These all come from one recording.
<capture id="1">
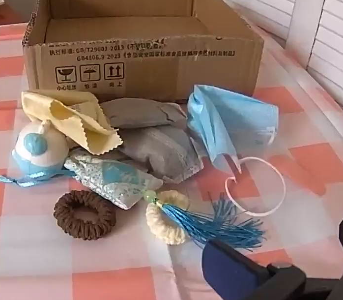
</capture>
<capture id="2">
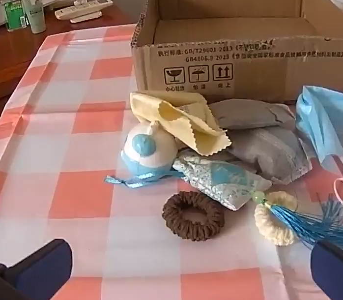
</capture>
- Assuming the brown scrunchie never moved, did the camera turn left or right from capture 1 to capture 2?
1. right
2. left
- 2. left
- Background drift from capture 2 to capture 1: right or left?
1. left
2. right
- 1. left
